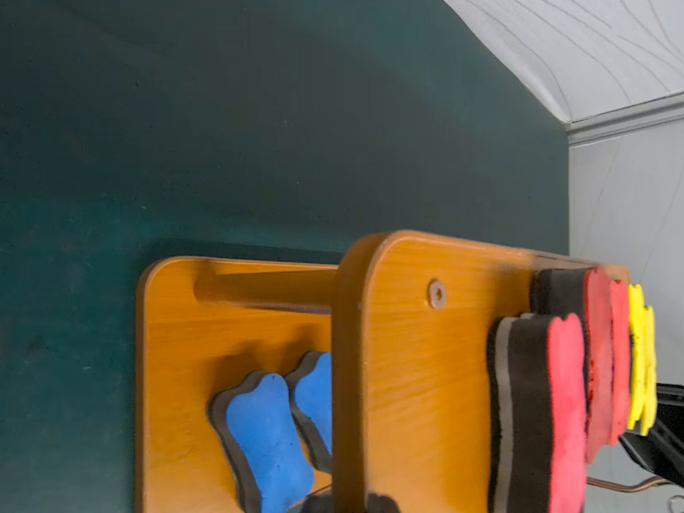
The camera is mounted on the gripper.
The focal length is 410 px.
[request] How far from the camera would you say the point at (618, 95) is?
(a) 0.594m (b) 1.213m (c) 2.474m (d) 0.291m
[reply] a
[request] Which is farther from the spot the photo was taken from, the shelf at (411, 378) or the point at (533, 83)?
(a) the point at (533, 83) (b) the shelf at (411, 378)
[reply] a
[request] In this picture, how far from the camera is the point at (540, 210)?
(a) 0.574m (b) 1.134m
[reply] a
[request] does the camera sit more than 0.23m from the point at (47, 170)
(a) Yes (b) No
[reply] b
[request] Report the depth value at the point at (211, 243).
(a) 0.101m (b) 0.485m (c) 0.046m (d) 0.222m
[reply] d
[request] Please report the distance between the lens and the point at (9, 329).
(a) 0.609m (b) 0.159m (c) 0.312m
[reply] b
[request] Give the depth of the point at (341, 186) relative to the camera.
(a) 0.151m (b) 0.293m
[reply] b
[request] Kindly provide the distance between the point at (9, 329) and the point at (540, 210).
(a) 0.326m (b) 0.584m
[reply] b
